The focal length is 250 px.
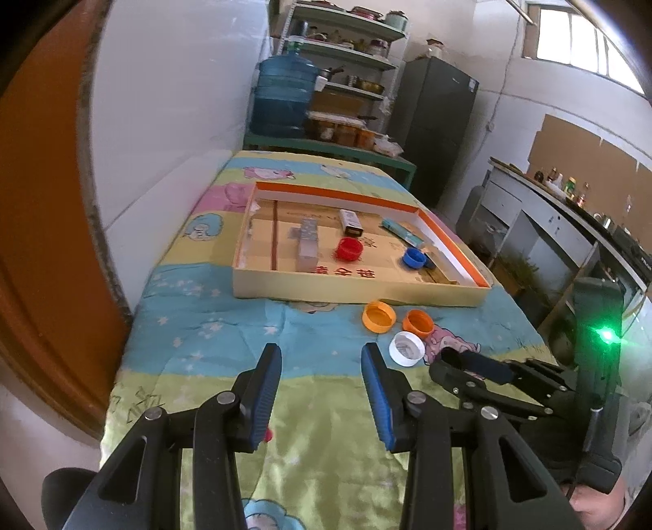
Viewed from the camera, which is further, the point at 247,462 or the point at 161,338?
the point at 161,338

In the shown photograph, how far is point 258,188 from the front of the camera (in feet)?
1.208

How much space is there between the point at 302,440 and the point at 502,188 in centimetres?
161.7

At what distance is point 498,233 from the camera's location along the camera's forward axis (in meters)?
1.311

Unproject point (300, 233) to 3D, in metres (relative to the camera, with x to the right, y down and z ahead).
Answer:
(-0.025, -0.058, 0.280)

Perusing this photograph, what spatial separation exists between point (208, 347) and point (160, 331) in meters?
0.045

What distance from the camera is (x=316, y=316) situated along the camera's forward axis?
0.711ft

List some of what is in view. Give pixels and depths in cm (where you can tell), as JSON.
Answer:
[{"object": "white cap", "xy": [406, 347], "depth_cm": 20.5}, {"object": "white tiled wall", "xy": [171, 122], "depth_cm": 20.0}, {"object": "orange door", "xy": [41, 245]}]

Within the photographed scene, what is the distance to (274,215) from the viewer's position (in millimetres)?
337

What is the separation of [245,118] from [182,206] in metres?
0.717

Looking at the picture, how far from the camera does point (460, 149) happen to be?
1927mm

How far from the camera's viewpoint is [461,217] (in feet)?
5.761

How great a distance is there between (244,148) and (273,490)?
3.598 feet

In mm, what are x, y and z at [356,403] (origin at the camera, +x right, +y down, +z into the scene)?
(24, 84, 164)

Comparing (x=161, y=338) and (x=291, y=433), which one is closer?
(x=291, y=433)

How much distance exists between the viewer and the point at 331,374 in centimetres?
17.8

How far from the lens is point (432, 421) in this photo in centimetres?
6.3

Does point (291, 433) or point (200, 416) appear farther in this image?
point (291, 433)
